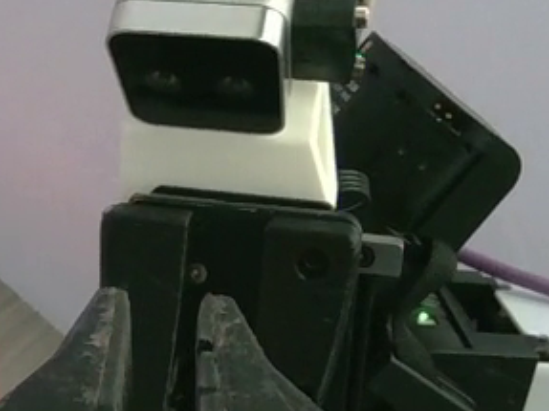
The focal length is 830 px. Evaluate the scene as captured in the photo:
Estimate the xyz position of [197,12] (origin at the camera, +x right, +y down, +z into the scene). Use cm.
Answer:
(-1.8, -4.3, 18.5)

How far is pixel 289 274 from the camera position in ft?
0.640

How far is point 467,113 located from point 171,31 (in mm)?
125

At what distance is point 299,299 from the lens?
0.195 m

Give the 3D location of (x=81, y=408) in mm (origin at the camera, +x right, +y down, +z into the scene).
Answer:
(-22, 23, 91)

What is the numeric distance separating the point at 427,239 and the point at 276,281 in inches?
4.41

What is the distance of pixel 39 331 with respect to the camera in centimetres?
69.2

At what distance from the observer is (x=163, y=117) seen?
212 mm

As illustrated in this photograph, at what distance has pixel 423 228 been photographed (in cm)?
29.1

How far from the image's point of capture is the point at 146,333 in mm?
196

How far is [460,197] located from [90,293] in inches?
19.76

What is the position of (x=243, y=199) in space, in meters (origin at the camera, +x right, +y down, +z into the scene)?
(-0.009, -0.001, 0.218)

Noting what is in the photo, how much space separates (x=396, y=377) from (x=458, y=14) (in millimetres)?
428

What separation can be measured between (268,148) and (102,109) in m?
0.510

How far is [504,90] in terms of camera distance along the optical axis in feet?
2.151

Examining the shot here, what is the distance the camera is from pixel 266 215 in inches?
8.01

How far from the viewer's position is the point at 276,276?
195 millimetres

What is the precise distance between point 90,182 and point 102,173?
0.014 metres
